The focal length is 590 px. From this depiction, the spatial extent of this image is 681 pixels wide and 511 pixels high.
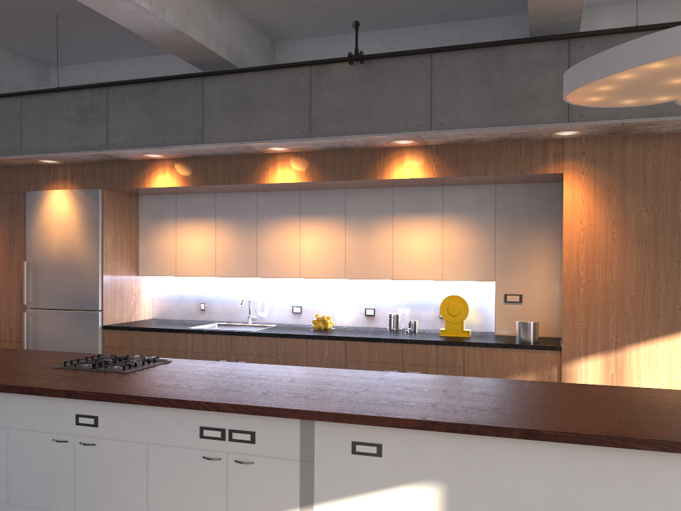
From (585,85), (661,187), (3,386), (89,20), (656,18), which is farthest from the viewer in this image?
(89,20)

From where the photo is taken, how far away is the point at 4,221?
6.39 metres

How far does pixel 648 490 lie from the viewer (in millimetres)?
2640

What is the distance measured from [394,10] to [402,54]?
3.42 ft

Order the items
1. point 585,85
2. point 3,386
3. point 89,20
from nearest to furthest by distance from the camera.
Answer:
point 585,85 < point 3,386 < point 89,20

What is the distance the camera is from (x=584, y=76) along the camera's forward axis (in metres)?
3.10

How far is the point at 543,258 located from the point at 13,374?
424 centimetres

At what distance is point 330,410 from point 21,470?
2150 millimetres

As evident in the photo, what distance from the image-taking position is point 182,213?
6.38 m

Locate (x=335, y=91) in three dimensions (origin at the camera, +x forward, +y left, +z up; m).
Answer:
(4.76, 0.24, 1.43)

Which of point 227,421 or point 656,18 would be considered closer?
point 227,421

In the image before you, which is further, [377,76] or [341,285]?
[341,285]

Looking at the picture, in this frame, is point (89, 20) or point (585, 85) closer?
point (585, 85)

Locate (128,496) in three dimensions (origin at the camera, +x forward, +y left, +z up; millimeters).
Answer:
(3440, 1383, -1329)

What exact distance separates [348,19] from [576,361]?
3657 millimetres

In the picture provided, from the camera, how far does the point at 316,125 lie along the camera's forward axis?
4.81 meters

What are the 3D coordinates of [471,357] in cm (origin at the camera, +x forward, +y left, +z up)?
(496, -90, -75)

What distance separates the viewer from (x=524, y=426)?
2716mm

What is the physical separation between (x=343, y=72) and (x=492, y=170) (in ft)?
4.77

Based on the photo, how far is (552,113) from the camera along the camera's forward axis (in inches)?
169

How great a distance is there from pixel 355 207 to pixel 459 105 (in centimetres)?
169

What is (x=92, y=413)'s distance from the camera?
3510 mm

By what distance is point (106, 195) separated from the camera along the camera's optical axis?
607cm
